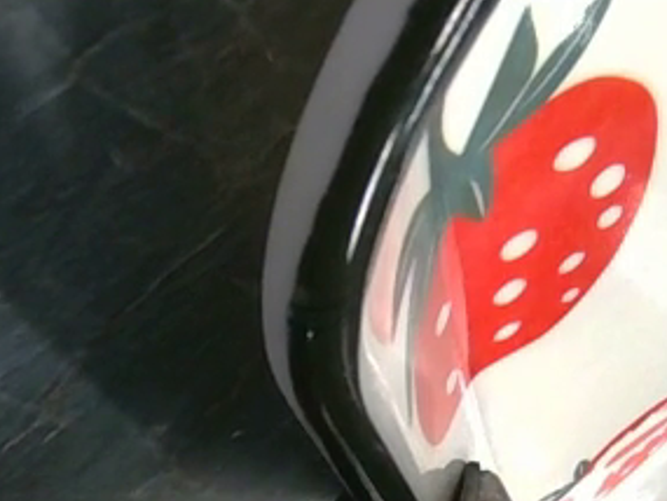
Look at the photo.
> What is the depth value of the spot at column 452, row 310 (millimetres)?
about 112 mm
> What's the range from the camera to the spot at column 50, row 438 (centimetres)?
about 9.0 cm
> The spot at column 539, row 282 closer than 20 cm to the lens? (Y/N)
Y
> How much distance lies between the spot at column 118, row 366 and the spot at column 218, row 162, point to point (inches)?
about 0.9 in
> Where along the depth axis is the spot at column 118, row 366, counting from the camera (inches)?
about 3.5 in
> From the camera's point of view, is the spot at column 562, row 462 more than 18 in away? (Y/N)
N
